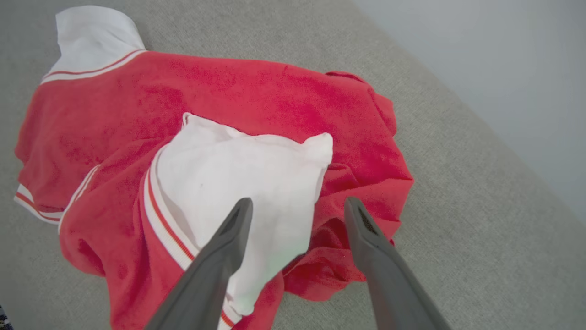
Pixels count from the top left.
Camera-to-spot at pixel (73,142) range? I need it in cm. Roughly is fine.
Answer: 17 cm
How far do you reckon the spot at pixel (73,142) is from the spot at pixel (210,186)? I need it in cm. Roughly is fine.
Answer: 13 cm
Is the spot at pixel (143,198) or the spot at pixel (509,198) the nearer one?
Answer: The spot at pixel (143,198)
